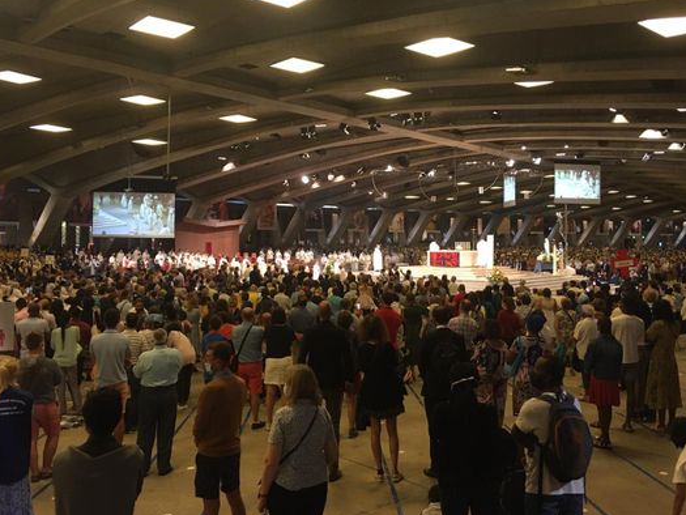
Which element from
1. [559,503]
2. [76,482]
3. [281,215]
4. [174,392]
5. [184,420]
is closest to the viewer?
[76,482]

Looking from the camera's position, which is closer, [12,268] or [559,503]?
[559,503]

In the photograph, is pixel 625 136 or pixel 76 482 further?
pixel 625 136

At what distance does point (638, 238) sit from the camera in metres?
71.6

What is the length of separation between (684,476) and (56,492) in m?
3.40

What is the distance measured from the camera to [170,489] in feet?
20.5

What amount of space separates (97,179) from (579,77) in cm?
2034

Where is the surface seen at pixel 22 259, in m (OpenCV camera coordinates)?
(-10.91, 0.07, 23.96)

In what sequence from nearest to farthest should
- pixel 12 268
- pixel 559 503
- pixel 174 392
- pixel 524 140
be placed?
pixel 559 503 < pixel 174 392 < pixel 12 268 < pixel 524 140

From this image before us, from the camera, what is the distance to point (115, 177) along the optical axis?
27755 millimetres

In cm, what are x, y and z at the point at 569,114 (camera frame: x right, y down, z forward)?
(665, -421, 2077)

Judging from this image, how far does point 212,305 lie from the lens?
10.2 m

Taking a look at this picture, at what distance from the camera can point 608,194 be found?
5303 cm

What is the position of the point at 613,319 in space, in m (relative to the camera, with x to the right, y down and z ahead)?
(3.20, 0.74, 8.37)

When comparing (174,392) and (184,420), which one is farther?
(184,420)

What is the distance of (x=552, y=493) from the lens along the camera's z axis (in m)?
4.11

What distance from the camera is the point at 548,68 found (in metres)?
13.5

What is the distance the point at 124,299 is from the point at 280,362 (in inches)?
172

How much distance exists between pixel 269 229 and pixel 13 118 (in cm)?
2555

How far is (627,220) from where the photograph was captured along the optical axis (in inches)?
2719

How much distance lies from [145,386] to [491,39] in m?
10.1

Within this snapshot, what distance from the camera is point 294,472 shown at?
12.6 feet

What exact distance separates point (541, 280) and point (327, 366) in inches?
1003
